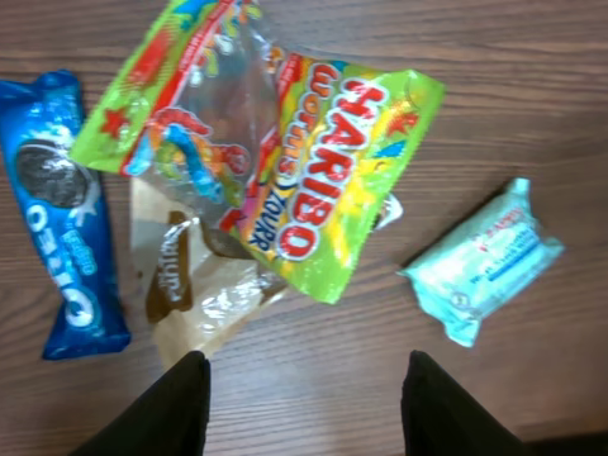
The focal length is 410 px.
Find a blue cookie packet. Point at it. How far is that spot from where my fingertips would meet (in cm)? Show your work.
Where the fingertips would meet: pixel (297, 375), depth ~ 9.5 cm
Blue cookie packet: pixel (37, 109), depth ~ 25.5 cm
Ahead = object depth - fingertip depth = 25.5 - 9.5 = 16.0 cm
Right of the fingertips ~ -16.4 cm
Down from the fingertips ~ -10.9 cm
Distance = sqrt(ahead**2 + right**2 + down**2) = sqrt(16.0**2 + (-16.4)**2 + (-10.9)**2) = 25.4 cm
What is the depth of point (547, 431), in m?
0.409
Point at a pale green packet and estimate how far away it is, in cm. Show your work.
Pixel: (473, 271)
Opposite edges: (430, 314), (539, 225)
Span in pixels = sqrt((539 - 430)**2 + (314 - 225)**2) = 141 px
Actual span ~ 10.7 cm
Distance = focal length * actual span / span in pixels = 410 * 10.7 / 141 = 31.1 cm
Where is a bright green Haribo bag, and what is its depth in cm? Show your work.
Pixel: (272, 134)
Opposite edges: (133, 55), (386, 196)
Span in pixels = sqrt((386 - 133)**2 + (196 - 55)**2) = 290 px
Actual span ~ 16.4 cm
Distance = focal length * actual span / span in pixels = 410 * 16.4 / 290 = 23.2 cm
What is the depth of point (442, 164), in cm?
32.5
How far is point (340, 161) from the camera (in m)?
0.236
